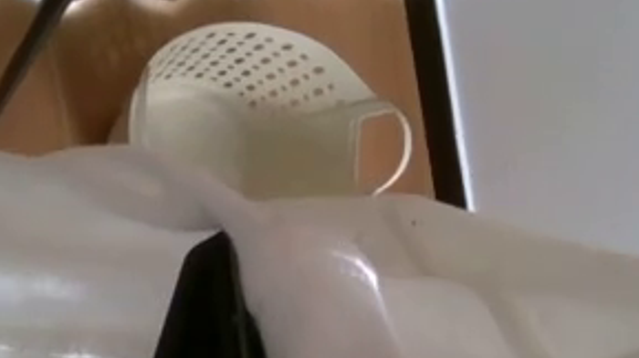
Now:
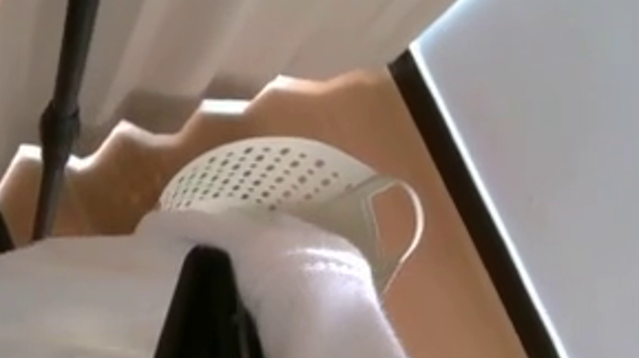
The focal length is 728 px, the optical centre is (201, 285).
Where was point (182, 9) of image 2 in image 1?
out of view
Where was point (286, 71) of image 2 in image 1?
out of view
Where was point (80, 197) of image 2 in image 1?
[53, 39]
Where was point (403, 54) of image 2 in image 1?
out of view
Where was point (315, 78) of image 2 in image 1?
out of view
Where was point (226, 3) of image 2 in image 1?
out of view
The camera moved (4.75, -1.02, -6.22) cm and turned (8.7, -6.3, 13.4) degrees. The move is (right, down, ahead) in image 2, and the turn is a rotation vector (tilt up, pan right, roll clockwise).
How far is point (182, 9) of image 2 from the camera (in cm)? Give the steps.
Same point in image 1: out of view, so can't triangulate
Estimated depth ≈ 109.7 cm
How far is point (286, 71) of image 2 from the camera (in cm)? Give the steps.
Same point in image 1: out of view, so can't triangulate
Estimated depth ≈ 150.6 cm
